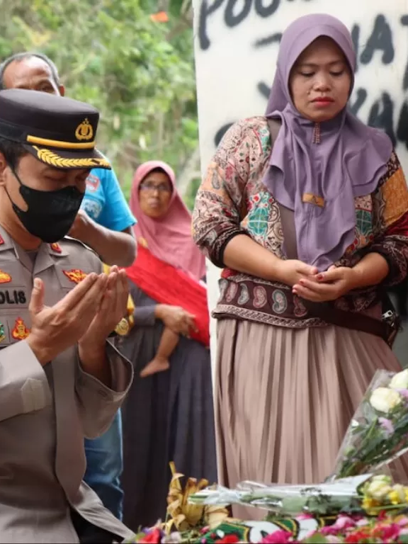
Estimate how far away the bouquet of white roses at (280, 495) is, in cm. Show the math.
Endpoints: (191, 502), (359, 491)
Physical size: about 36.1 cm
Apparent size = sqrt((359 - 191)^2 + (502 - 491)^2) = 168 px
Focal length: about 1200 px
Depth = focal length * physical size / apparent size = 1200 * 36.1 / 168 = 257.9 cm
